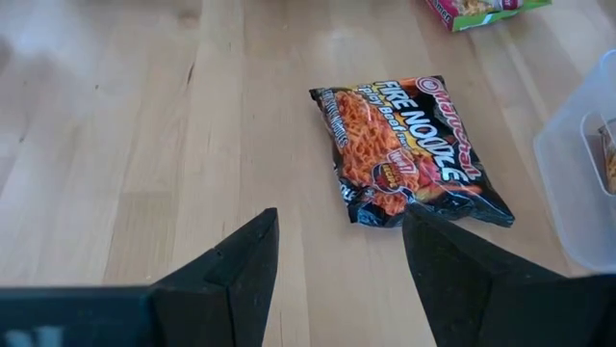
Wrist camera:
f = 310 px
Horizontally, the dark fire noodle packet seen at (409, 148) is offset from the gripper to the right.
